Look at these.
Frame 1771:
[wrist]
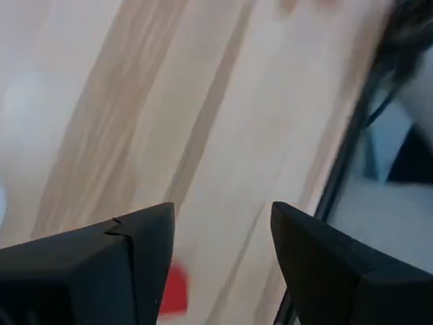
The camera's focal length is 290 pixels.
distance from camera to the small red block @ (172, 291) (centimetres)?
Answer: 24.1
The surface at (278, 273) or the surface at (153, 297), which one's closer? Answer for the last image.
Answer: surface at (153, 297)
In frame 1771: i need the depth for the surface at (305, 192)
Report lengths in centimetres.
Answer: 30.1
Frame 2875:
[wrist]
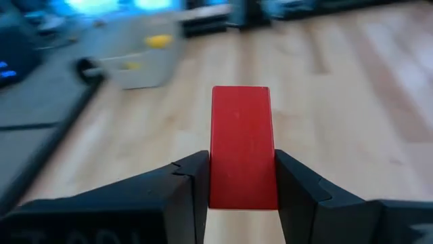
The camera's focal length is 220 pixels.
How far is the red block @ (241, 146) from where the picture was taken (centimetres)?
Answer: 10.0
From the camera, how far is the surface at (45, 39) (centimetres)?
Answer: 321.1
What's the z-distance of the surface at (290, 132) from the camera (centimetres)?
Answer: 31.8
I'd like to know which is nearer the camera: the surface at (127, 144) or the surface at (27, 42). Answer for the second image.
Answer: surface at (127, 144)
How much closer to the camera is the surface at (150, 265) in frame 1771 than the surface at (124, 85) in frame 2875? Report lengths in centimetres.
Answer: 40.1
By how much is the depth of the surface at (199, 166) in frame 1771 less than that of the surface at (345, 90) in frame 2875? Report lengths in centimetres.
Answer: 8.6
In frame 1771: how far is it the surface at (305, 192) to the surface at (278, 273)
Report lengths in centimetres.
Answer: 8.5
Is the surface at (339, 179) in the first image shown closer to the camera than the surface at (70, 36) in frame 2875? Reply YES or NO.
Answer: YES
